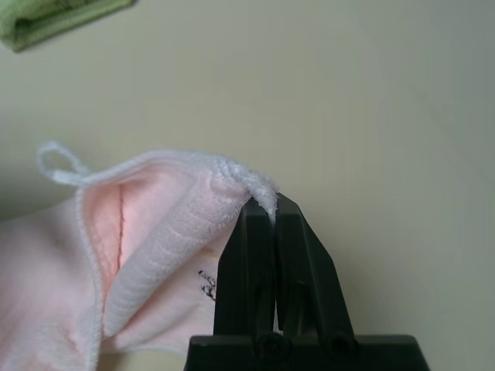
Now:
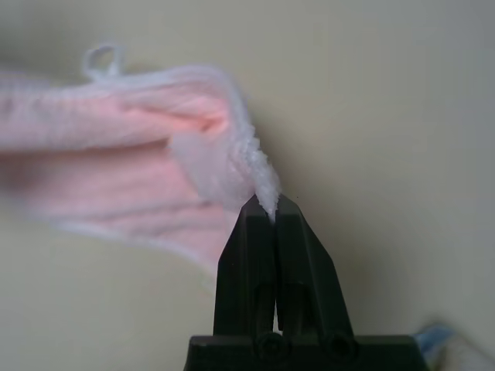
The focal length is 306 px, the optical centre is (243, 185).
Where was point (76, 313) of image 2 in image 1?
out of view
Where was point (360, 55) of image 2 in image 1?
[337, 145]
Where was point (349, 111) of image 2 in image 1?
[336, 190]
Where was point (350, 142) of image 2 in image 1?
[340, 215]
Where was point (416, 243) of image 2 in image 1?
[409, 295]
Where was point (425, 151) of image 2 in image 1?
[402, 215]
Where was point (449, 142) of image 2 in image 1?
[421, 206]
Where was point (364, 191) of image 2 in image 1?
[358, 255]
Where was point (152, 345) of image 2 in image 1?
out of view
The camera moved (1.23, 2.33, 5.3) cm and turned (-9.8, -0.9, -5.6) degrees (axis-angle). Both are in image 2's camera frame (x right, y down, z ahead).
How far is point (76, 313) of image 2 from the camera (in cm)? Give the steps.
Same point in image 1: out of view, so can't triangulate
Depth ≈ 23.9 cm
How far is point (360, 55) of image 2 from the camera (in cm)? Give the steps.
Same point in image 1: (337, 145)
Lens distortion: small
Without the rotation = (337, 145) rotated by (9.8, 0.9, 5.6) degrees = (352, 100)
Shift in y = 100 - 55 = 45 px
Pixels from centre = 100 - 185 = -85 px
Depth = (focal length · move down - pixels from centre · move ahead) / shift = (306 · 2.33 - (-85) · 5.3) / 45 = (712.98 - (-450.5)) / 45 = 1163.48 / 45 = 25.9 cm
